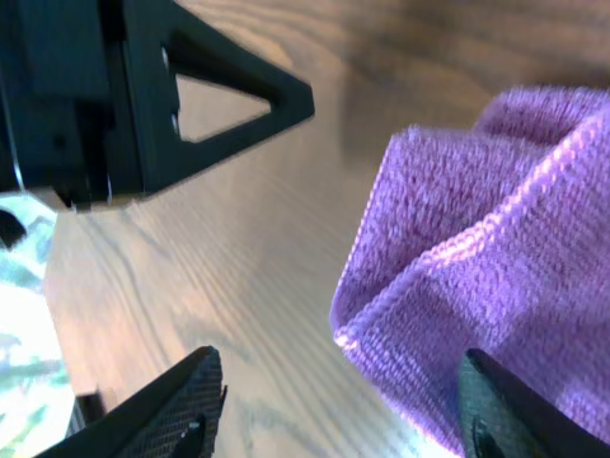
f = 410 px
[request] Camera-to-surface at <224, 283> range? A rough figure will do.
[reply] 298 mm
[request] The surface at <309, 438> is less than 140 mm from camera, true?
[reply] no
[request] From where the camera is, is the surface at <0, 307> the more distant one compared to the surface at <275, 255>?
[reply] yes
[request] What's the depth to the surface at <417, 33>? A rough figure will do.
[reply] 194 mm
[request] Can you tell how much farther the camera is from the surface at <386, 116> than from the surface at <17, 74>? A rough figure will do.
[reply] 96 mm
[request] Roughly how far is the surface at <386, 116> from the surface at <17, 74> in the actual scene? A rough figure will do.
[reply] 149 mm
